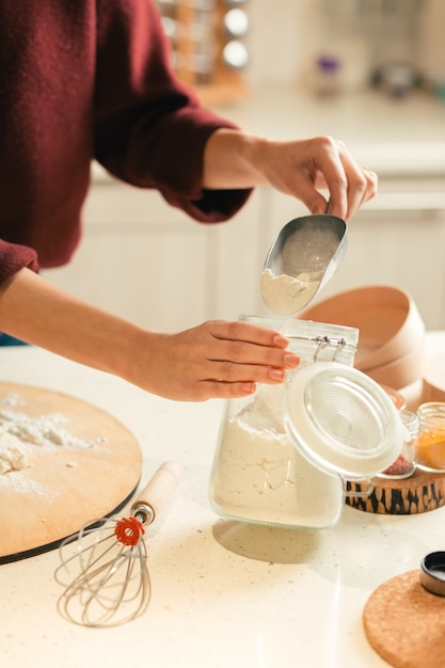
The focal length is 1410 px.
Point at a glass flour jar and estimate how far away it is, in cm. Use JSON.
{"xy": [303, 433], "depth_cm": 129.6}
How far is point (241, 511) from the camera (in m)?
1.399
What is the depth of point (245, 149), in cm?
178.7
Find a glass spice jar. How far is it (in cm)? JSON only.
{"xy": [407, 450], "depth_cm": 148.6}
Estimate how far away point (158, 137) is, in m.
1.931
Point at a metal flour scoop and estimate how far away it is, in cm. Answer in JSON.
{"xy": [302, 261], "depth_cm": 151.9}
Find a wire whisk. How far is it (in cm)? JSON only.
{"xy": [112, 560], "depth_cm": 135.5}
